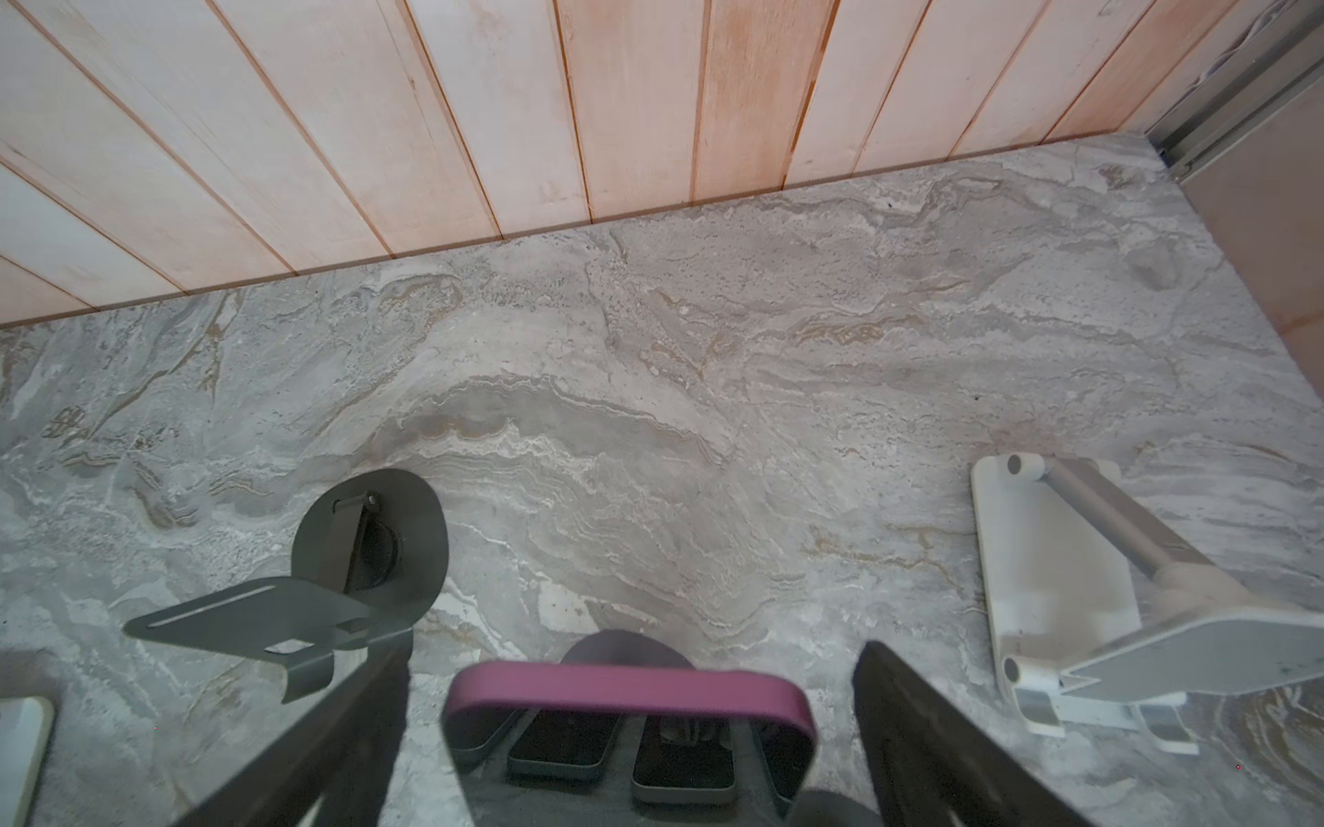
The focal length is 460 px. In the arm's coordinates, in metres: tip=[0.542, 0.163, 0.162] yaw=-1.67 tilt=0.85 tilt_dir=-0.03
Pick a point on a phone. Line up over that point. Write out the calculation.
Phone: pixel (563, 745)
Where the gripper would land: (624, 668)
Error right in the picture ≈ -0.011 m
Error up in the picture ≈ -0.011 m
Picture right, in the arm's axes = (cos(yaw), sin(yaw)) = (cos(-1.67), sin(-1.67)) = (-0.099, -0.995)
Picture up, in the arm's axes = (-sin(yaw), cos(yaw)) = (0.995, -0.099)
Move = error right · picture right + error up · picture up = -0.011 · (-0.099, -0.995) + (-0.011) · (0.995, -0.099) = (-0.010, 0.012) m
Target = tip + move = (0.542, 0.163) + (-0.010, 0.012) = (0.532, 0.175) m
Length of the move = √((-0.010)² + 0.012²) = 0.016 m
Lined up already (within 0.02 m)? 0.016 < 0.02, so yes
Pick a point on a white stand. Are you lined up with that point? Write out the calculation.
White stand: pixel (1087, 667)
Where the gripper would land: (624, 668)
Error right in the picture ≈ 0.165 m
Error up in the picture ≈ -0.011 m
Picture right, in the arm's axes = (cos(yaw), sin(yaw)) = (cos(-1.67), sin(-1.67)) = (-0.099, -0.995)
Picture up, in the arm's axes = (-sin(yaw), cos(yaw)) = (0.995, -0.099)
Move = error right · picture right + error up · picture up = 0.165 · (-0.099, -0.995) + (-0.011) · (0.995, -0.099) = (-0.027, -0.163) m
Target = tip + move = (0.542, 0.163) + (-0.027, -0.163) = (0.515, 0.000) m
Length of the move = √((-0.027)² + (-0.163)²) = 0.165 m
Lined up (within 0.02 m)? 0.165 ≥ 0.02, so no
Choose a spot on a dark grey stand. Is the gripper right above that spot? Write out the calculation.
Dark grey stand: pixel (369, 555)
Where the gripper would land: (624, 668)
Error right in the picture ≈ -0.142 m
Error up in the picture ≈ 0.033 m
Picture right, in the arm's axes = (cos(yaw), sin(yaw)) = (cos(-1.67), sin(-1.67)) = (-0.099, -0.995)
Picture up, in the arm's axes = (-sin(yaw), cos(yaw)) = (0.995, -0.099)
Move = error right · picture right + error up · picture up = -0.142 · (-0.099, -0.995) + 0.033 · (0.995, -0.099) = (0.047, 0.138) m
Target = tip + move = (0.542, 0.163) + (0.047, 0.138) = (0.589, 0.301) m
Length of the move = √(0.047² + 0.138²) = 0.146 m
Lined up (within 0.02 m)? 0.146 ≥ 0.02, so no
